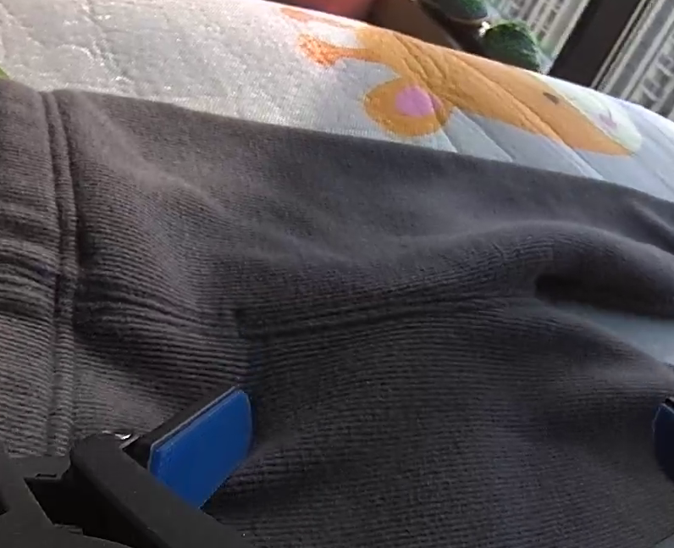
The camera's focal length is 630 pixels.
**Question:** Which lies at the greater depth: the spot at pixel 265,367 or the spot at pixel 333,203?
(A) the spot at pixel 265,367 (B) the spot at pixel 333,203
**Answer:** (B) the spot at pixel 333,203

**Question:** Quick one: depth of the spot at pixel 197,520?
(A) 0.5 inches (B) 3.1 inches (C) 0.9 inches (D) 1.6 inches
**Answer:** (B) 3.1 inches

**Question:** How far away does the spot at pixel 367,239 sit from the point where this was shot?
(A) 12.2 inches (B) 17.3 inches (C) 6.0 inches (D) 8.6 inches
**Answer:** (D) 8.6 inches

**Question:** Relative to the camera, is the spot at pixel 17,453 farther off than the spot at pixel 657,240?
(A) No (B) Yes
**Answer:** (A) No

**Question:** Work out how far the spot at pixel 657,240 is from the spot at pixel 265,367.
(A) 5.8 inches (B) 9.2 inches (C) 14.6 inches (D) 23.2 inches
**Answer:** (B) 9.2 inches

